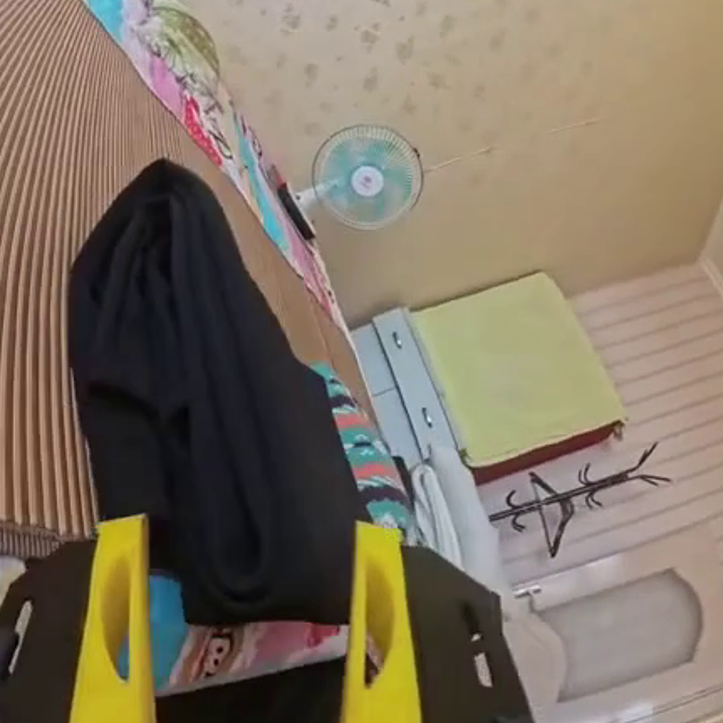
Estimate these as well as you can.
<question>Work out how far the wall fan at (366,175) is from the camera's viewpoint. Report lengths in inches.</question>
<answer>70.2 in</answer>
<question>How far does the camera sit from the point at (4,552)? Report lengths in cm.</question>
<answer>15.4 cm</answer>
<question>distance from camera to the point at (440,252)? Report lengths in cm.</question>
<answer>263.8 cm</answer>
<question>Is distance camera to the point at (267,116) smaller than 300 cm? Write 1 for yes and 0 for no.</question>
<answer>1</answer>
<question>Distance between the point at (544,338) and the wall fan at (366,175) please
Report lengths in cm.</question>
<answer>145.7 cm</answer>
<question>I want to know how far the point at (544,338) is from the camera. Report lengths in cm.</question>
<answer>270.9 cm</answer>
